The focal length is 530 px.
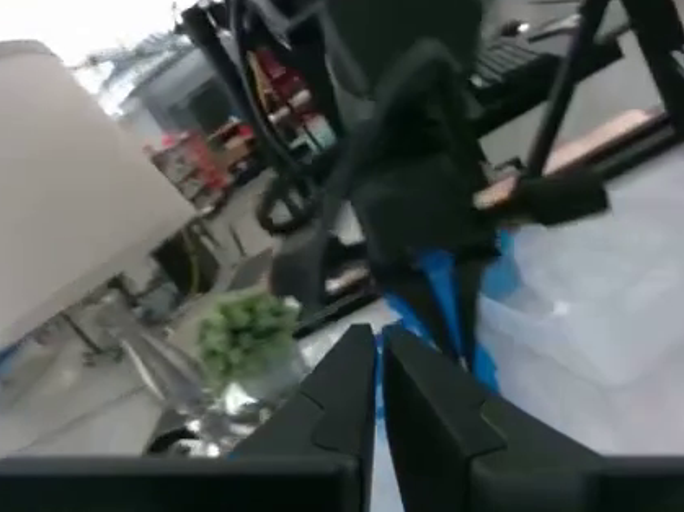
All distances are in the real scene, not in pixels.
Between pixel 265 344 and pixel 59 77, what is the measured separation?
362mm

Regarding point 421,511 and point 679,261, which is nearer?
point 421,511

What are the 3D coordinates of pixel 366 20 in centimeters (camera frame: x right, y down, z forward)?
(1.0, -10.1, 22.5)

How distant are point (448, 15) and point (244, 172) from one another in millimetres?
5813

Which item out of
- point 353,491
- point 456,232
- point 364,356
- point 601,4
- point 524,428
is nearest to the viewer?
point 353,491

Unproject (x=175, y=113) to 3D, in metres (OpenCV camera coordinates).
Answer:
(-1.731, -1.482, 5.424)

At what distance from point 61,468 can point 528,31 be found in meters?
1.42

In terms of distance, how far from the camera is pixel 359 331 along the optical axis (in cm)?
10.1

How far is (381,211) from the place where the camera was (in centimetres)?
28.1

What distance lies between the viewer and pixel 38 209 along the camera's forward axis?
16.42 inches

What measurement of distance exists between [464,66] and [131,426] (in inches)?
135.70

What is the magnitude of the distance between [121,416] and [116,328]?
130.79 inches

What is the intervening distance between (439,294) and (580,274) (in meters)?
0.32

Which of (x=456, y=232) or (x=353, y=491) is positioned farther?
(x=456, y=232)

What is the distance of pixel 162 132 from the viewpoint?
17.635ft

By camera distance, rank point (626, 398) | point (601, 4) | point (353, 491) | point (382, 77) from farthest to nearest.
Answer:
point (601, 4) → point (626, 398) → point (382, 77) → point (353, 491)

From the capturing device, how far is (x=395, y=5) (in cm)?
22.4

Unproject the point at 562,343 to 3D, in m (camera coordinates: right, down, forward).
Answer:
(0.173, 0.069, 0.419)

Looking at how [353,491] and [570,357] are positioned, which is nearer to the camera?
[353,491]

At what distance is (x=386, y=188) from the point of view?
281 mm

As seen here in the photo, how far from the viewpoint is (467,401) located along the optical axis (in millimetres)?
71

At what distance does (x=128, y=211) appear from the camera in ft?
1.49

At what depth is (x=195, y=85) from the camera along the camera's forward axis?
5464mm
